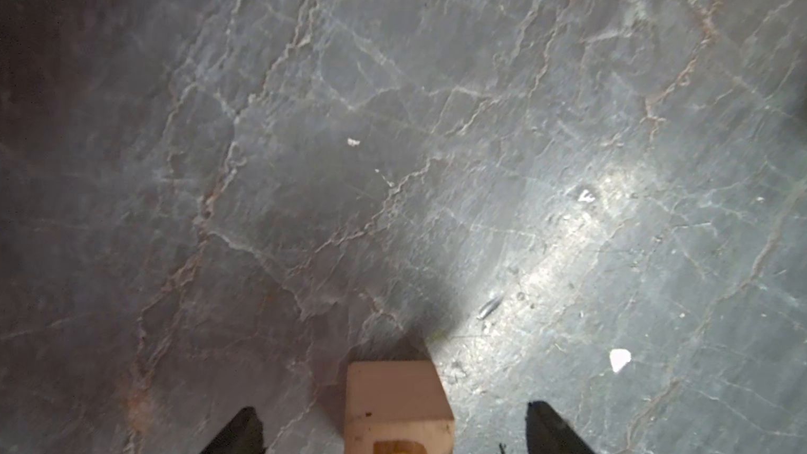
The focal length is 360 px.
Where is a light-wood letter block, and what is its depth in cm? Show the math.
Position in the image: (400, 417)
Edge pixels: (344, 442), (453, 444)
Apparent size = √((453 - 344)² + (444 - 442)²) = 109 px
Physical size ≈ 3.0 cm
Distance from the camera = focal length · physical size / apparent size = 360 · 3.0 / 109 = 9.9 cm
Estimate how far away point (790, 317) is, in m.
0.136
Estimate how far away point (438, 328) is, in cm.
12.3
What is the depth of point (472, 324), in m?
0.124
